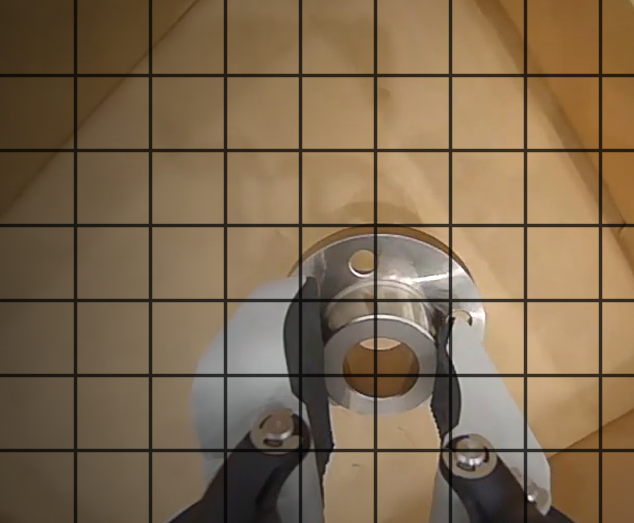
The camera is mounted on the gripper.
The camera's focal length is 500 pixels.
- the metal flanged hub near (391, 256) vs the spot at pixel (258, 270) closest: the metal flanged hub near (391, 256)
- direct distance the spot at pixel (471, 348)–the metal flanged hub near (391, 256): 3 centimeters
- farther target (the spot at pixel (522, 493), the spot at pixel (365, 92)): the spot at pixel (365, 92)
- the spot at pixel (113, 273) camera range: 18 centimeters
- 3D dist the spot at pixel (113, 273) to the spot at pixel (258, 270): 5 centimeters
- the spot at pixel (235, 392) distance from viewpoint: 10 centimeters
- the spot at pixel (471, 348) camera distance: 11 centimeters
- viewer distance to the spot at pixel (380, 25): 14 centimeters
